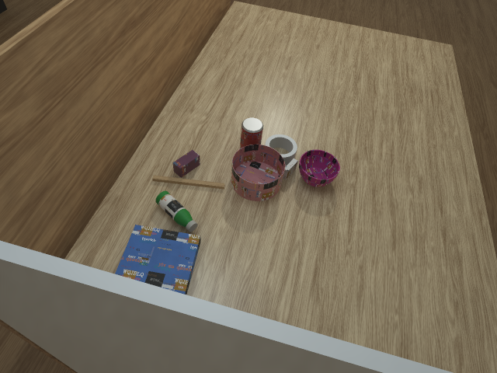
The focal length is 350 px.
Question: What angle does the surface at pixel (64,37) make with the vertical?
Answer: Approx. 0°

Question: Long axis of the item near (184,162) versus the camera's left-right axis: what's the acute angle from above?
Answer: Approx. 47°

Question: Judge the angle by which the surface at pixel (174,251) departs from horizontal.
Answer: Approx. 0°

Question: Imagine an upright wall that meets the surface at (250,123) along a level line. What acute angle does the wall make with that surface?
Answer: Approx. 90°

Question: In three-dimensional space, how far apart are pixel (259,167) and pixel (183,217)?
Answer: Approx. 0.307m

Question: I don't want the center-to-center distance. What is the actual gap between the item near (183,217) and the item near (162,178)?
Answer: Approx. 0.054m

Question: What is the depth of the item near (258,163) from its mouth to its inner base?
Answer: Approx. 0.075m

